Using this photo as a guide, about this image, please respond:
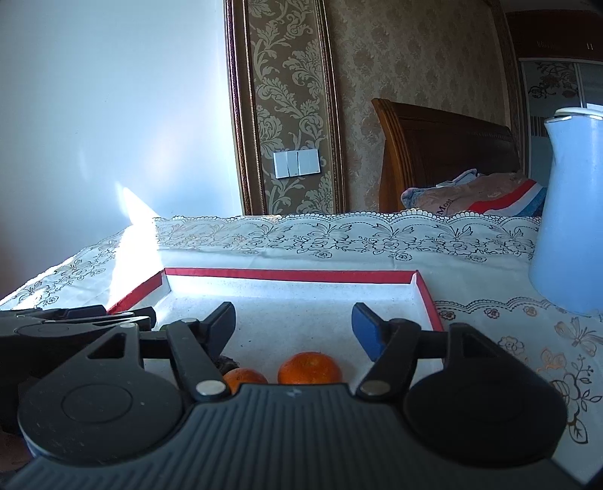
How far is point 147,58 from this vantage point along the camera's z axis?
0.69 meters

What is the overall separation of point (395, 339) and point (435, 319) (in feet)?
0.51

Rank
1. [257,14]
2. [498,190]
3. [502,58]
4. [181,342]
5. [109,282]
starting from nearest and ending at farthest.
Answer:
[181,342] < [109,282] < [257,14] < [498,190] < [502,58]

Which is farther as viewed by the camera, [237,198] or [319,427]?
[237,198]

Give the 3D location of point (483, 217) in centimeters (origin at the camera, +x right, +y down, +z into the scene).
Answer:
(39.4, -4.5, 48.6)

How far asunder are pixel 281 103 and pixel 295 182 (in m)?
0.28

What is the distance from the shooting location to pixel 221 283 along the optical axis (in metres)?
0.33

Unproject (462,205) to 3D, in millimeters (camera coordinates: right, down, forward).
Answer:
(626, -124, 898)

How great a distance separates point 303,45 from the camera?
84.6 cm

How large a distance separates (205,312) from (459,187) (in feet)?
3.88

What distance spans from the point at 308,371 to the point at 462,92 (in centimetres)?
197.0

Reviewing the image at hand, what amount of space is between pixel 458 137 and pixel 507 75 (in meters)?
1.43

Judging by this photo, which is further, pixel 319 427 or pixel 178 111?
pixel 178 111

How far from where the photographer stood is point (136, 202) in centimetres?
81.4

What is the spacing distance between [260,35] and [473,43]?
70.44 inches

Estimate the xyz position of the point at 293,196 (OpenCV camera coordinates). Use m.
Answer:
(-0.002, -0.151, 0.982)

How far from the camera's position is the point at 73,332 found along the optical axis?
0.337 feet

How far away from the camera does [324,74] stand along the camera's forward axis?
912 millimetres

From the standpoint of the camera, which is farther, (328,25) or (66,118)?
(328,25)

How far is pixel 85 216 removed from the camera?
0.74m

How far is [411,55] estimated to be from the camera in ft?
3.77

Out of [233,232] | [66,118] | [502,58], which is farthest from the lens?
[502,58]

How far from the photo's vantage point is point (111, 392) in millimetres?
47
